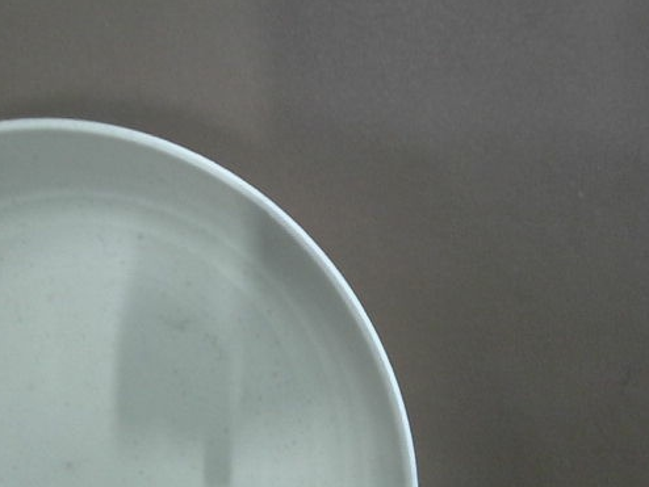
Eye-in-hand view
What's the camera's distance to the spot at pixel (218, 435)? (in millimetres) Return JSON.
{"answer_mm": 172}
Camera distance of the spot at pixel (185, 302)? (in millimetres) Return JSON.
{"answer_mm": 172}
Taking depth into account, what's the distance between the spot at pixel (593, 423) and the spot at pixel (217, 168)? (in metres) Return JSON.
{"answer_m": 0.129}
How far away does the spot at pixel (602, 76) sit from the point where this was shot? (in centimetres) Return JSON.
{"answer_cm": 17.5}
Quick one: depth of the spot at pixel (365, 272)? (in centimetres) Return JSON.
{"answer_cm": 18.2}
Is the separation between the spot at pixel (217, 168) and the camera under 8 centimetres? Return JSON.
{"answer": false}
